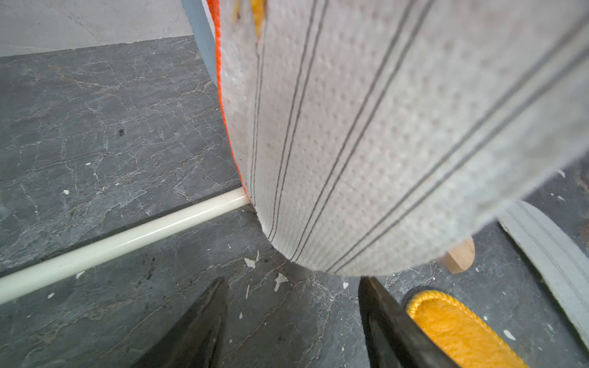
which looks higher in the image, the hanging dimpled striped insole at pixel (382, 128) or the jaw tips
In the image, the hanging dimpled striped insole at pixel (382, 128) appears higher than the jaw tips.

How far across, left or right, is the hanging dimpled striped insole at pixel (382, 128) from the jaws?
For the hanging dimpled striped insole at pixel (382, 128): 1.8 centimeters right.

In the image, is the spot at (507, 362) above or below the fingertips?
In the image, the spot at (507, 362) is below the fingertips.

